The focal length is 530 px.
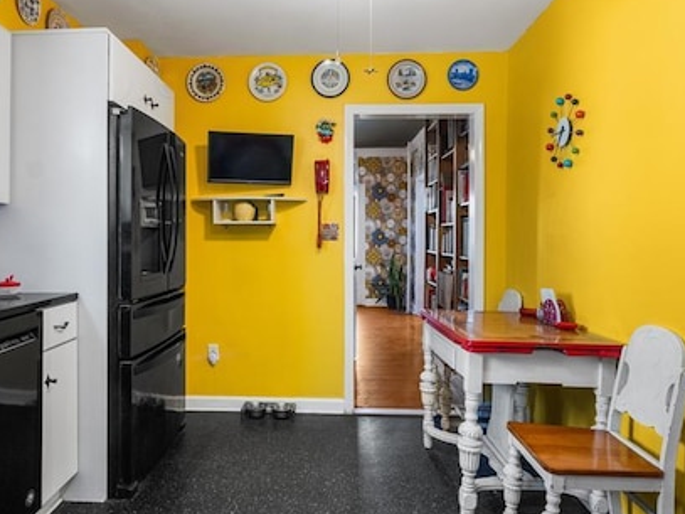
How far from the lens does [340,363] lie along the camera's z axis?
146 inches

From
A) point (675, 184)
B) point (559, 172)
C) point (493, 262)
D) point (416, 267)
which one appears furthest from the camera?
point (416, 267)

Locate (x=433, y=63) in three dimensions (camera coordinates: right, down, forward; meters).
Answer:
(0.61, -1.31, 3.73)

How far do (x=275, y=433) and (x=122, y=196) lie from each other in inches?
68.4

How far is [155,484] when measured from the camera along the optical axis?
246cm

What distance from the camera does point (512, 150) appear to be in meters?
3.57

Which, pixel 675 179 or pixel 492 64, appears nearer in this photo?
pixel 675 179

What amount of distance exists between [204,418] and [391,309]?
5.55 meters

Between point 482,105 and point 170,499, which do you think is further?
point 482,105

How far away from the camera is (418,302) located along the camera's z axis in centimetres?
814

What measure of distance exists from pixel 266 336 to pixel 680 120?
8.81ft

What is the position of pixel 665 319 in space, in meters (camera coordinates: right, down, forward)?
(1.11, 0.22, 1.92)

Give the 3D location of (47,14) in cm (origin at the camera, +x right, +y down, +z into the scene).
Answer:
(-158, -129, 281)

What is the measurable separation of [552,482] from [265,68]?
3.10 m

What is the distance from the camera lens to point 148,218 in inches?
99.9

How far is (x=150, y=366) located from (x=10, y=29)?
1747mm

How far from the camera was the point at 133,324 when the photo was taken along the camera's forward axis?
93.0 inches

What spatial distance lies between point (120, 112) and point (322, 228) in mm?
1656

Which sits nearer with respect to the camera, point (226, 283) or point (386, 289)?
point (226, 283)

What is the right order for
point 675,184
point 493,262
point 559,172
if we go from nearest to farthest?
point 675,184, point 559,172, point 493,262

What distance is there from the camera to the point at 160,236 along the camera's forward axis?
269cm

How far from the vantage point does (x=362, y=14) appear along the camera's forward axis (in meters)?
3.09

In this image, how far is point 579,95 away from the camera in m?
2.61
